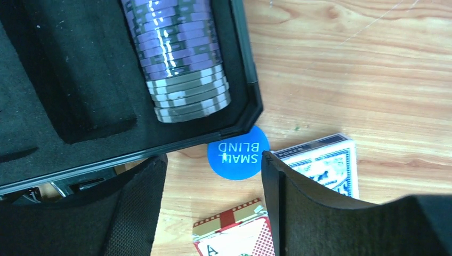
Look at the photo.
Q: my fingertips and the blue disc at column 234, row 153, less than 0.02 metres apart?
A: no
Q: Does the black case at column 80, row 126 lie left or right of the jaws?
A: left
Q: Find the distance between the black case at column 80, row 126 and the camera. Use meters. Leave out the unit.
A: 0.14
